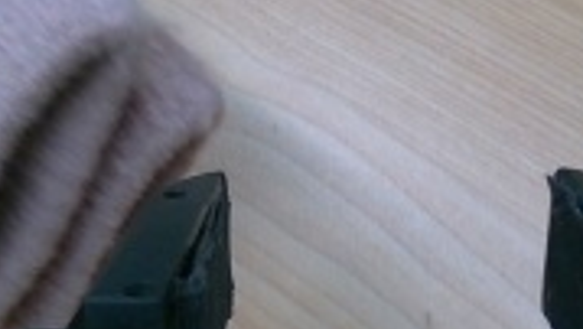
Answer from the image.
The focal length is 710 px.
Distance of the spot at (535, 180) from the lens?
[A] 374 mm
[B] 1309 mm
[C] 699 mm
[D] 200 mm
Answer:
[D] 200 mm
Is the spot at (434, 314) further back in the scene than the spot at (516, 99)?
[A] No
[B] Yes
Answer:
[A] No
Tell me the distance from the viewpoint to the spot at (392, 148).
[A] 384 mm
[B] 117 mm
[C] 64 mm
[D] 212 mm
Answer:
[D] 212 mm
